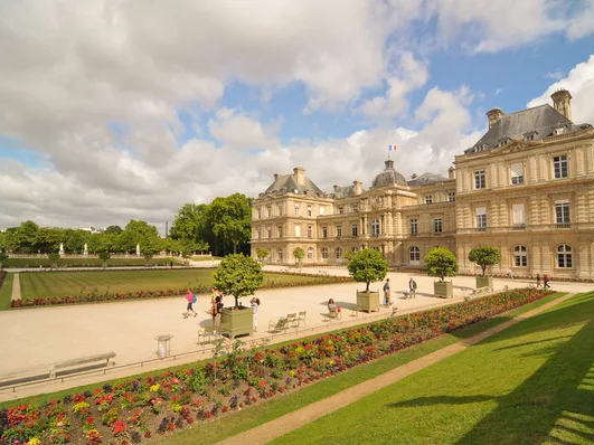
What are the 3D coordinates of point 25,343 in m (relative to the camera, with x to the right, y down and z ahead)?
(-10.54, 4.72, 13.91)

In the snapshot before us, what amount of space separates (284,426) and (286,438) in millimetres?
749

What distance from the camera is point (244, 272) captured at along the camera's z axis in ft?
50.2

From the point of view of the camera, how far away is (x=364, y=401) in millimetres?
8404

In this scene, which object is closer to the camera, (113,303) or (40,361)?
(40,361)

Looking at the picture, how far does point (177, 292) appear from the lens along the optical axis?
88.6 feet

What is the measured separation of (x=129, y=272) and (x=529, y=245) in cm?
4770

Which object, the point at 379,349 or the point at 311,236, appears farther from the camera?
the point at 311,236

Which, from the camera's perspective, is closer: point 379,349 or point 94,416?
point 94,416

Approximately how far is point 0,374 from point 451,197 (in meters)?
52.6

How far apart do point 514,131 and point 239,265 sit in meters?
37.4

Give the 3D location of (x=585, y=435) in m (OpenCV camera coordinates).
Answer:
(3.64, 2.69, 4.30)

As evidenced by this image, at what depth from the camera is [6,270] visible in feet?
163

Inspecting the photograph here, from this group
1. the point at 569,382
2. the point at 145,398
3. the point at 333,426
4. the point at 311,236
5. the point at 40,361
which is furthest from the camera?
the point at 311,236

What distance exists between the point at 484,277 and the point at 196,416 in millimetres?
26074

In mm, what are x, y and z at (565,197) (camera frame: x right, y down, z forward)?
(26092, -2428, 33174)

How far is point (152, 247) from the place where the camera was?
59.5 meters

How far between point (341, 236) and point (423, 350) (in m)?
49.6

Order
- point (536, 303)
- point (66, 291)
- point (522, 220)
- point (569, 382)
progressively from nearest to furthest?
point (569, 382)
point (536, 303)
point (66, 291)
point (522, 220)

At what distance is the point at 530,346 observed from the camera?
1006 centimetres

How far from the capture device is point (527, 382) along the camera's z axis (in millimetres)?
6632

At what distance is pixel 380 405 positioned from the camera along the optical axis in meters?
7.64

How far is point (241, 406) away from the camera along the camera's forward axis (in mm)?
8591
